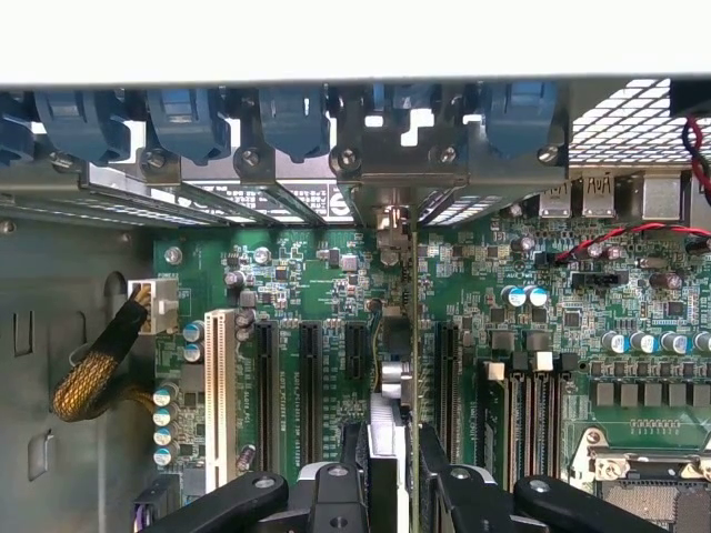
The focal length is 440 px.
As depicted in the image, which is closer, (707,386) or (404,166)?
(404,166)

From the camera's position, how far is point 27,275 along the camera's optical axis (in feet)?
0.459

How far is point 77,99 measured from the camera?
7.8cm

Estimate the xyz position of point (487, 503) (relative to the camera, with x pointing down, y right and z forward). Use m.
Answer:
(0.044, 0.025, 0.083)

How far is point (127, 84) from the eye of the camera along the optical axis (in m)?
0.051

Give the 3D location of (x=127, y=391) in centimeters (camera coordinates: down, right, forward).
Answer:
(5.2, -9.9, 18.9)

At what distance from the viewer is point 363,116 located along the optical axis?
0.293 ft

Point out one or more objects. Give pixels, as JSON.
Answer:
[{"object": "gpu", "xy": [398, 366]}]

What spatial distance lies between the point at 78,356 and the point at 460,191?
153 mm

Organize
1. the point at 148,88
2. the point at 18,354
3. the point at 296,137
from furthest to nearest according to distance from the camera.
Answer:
1. the point at 18,354
2. the point at 296,137
3. the point at 148,88

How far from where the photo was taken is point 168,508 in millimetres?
195

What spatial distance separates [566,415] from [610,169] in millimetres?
110

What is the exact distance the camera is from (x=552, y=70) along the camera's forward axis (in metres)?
0.048

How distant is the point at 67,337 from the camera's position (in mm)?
159

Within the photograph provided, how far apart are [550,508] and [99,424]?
170 millimetres

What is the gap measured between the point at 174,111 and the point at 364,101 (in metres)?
0.036

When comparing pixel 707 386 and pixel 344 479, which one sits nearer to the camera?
pixel 344 479

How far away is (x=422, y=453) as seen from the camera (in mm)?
109
